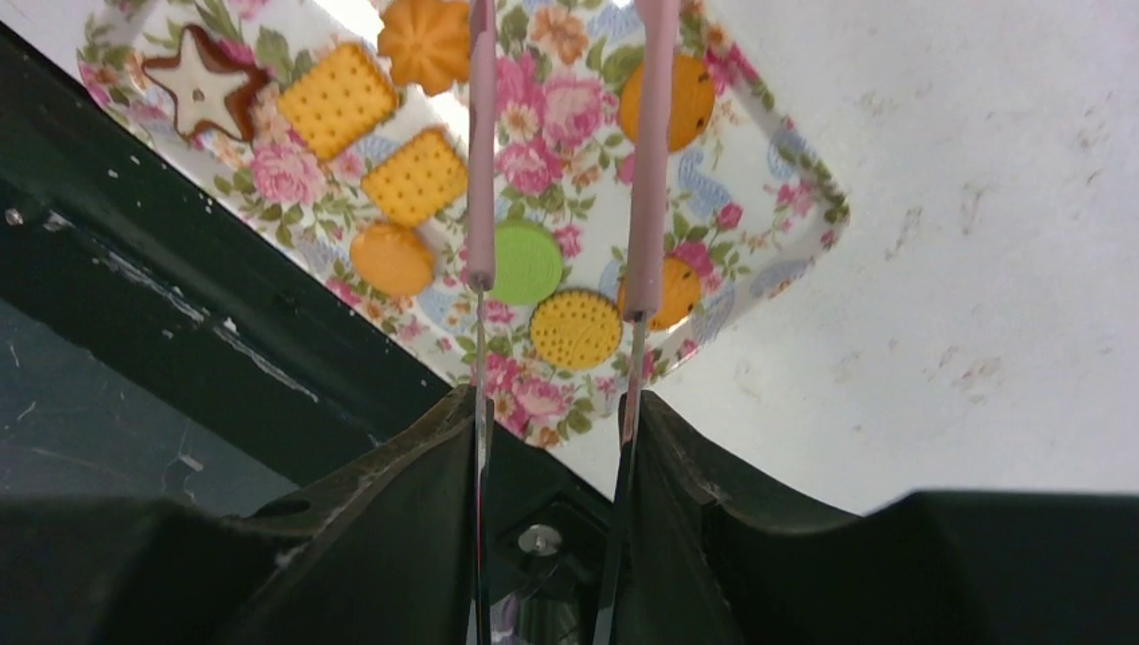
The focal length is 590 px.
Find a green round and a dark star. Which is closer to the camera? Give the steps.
Green round: at (527, 262), depth: about 28.9 cm
Dark star: at (204, 83), depth: about 24.8 cm
Comparison: 24.8 < 28.9
Closer: dark star
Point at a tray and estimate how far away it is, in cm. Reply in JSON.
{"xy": [793, 175], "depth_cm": 27.6}
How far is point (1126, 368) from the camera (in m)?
0.33
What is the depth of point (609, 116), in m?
0.26
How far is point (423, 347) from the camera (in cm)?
31.6
